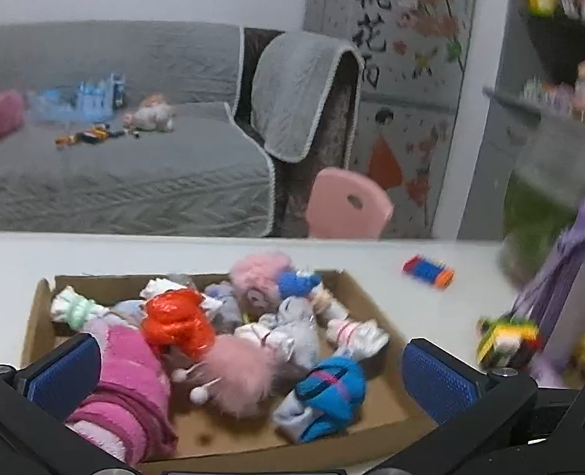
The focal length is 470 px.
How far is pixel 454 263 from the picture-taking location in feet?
2.279

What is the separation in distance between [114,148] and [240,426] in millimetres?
1084

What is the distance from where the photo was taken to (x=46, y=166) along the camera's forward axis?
3.632ft

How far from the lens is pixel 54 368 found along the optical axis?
0.109 m

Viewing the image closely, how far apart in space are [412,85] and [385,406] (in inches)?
52.86

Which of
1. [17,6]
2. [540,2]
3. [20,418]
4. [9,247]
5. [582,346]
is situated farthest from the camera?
[17,6]

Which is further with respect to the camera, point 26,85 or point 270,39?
point 270,39

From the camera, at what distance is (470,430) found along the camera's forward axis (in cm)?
7.5

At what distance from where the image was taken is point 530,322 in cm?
45.5

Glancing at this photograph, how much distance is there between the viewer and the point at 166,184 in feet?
3.950

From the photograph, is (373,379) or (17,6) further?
(17,6)

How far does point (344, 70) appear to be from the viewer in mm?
1213

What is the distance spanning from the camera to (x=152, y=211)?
1.224 m

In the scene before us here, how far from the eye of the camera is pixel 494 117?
143.0 centimetres

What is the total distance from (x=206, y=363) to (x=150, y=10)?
1.672 m

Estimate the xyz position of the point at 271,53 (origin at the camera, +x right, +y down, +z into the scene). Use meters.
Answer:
(-0.063, -0.612, 1.478)

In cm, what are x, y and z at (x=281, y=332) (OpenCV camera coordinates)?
(-0.9, 8.2, 40.1)

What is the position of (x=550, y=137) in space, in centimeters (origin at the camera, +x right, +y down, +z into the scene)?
(36.4, -13.8, 57.8)

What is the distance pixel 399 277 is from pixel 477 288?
0.387 ft

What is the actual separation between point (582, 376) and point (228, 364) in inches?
14.55

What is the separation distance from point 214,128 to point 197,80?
0.299 m

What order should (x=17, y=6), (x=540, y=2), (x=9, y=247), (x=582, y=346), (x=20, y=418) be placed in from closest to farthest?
(x=20, y=418)
(x=582, y=346)
(x=9, y=247)
(x=540, y=2)
(x=17, y=6)

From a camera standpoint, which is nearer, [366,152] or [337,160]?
[337,160]
